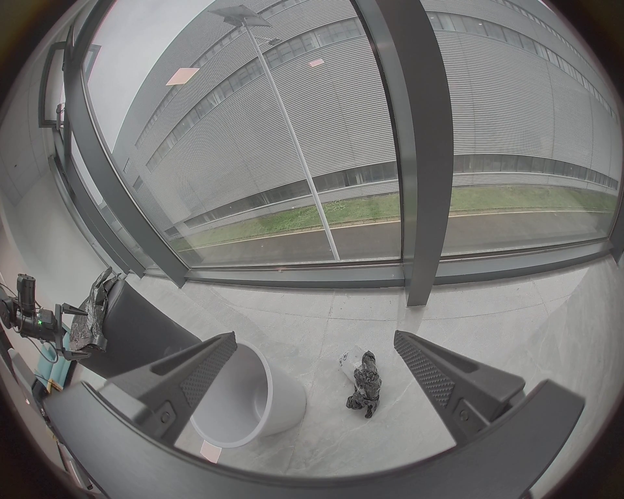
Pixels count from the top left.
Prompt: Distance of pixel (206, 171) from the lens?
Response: About 53.0 centimeters from the camera.

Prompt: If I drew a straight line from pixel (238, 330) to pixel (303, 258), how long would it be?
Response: That's roughly 41.8 centimeters.

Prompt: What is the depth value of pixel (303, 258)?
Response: I'd say 71.4 centimeters.

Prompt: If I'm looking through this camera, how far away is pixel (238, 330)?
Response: 64.5 centimeters.

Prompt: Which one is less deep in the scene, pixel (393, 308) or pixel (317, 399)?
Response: Closer: pixel (317, 399)

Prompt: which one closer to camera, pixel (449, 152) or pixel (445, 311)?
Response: Pixel (449, 152), by the look of it.

